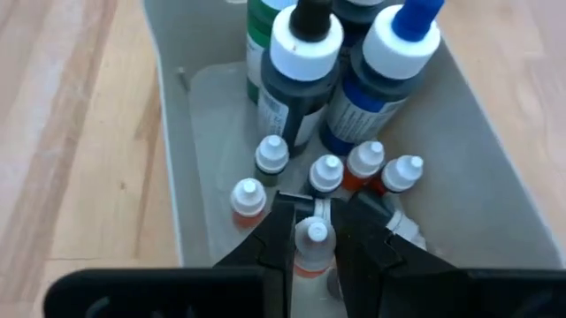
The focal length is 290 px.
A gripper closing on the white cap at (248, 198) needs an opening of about 2 centimeters.
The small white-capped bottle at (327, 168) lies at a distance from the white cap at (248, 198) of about 4 centimeters.
